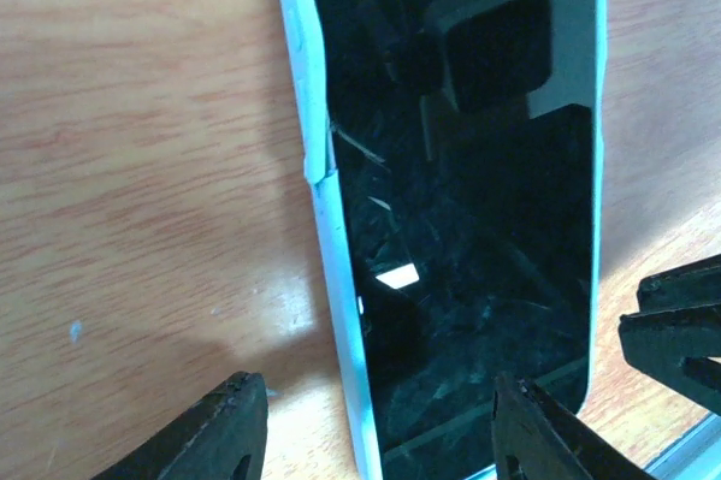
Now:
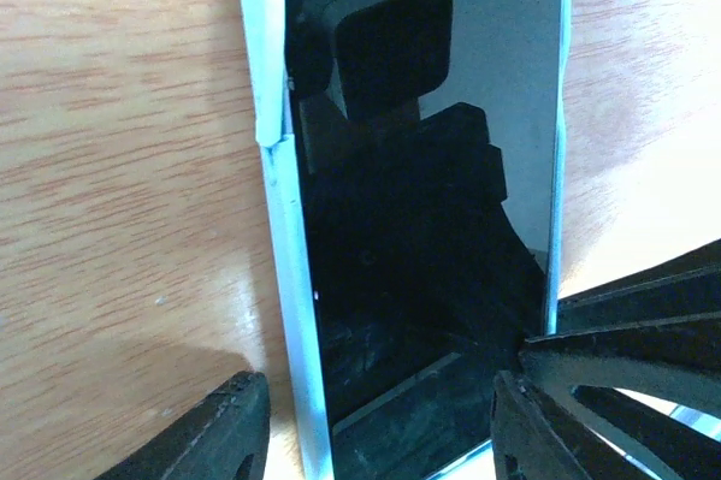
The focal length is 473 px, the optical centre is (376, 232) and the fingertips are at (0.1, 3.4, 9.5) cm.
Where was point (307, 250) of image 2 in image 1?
[352, 269]
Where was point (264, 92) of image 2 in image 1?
[310, 134]
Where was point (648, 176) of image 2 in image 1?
[682, 184]
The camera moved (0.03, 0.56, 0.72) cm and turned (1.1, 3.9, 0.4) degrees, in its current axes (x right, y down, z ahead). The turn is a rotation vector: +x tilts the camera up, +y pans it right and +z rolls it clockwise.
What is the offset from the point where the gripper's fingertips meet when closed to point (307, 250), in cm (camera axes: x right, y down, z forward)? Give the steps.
Match in image 1: (352, 269)
Lens distortion: small
Corrected for the turn = (352, 269) rotated by (-1.1, -3.9, -0.4) degrees = (320, 279)
Disparity in y = 279 - 250 = 29 px
Pixels from centre = 279 - 232 = 47 px
Depth = (focal length × move down - pixels from centre × move ahead) / disparity = (473 × 0.56 - 47 × 0.72) / 29 = (264.88 - 33.84) / 29 = 231.04 / 29 = 8.0 cm
Right of the camera = (x - centre x) × depth / focal length = (307 - 376) × 8.0 / 473 = -1.2 cm
Down from the camera = (y - centre y) × depth / focal length = (250 - 232) × 8.0 / 473 = 0.3 cm
From the fingertips = (right, down, depth) - fingertips = (-1.2, 0.3, 8.0) - (0.1, 3.4, 9.5) = (-1.3, -3.1, -1.5) cm
Would closing now pinch that exact spot? no
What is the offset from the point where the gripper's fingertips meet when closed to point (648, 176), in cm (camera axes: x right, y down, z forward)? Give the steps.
Match in image 1: (682, 184)
Lens distortion: small
Corrected for the turn = (682, 184) rotated by (-1.1, -3.9, -0.4) degrees = (637, 193)
Disparity in y = 193 - 176 = 17 px
Pixels from centre = 193 - 232 = -39 px
Depth = (focal length × move down - pixels from centre × move ahead) / disparity = (473 × 0.56 - (-39) × 0.72) / 17 = (264.88 - (-28.08)) / 17 = 292.96 / 17 = 17.2 cm
Right of the camera = (x - centre x) × depth / focal length = (648 - 376) × 17.2 / 473 = 9.9 cm
Down from the camera = (y - centre y) × depth / focal length = (176 - 232) × 17.2 / 473 = -2.0 cm
From the fingertips = (right, down, depth) - fingertips = (9.9, -2.0, 17.2) - (0.1, 3.4, 9.5) = (9.8, -5.4, 7.7) cm
Would closing now pinch that exact spot? no
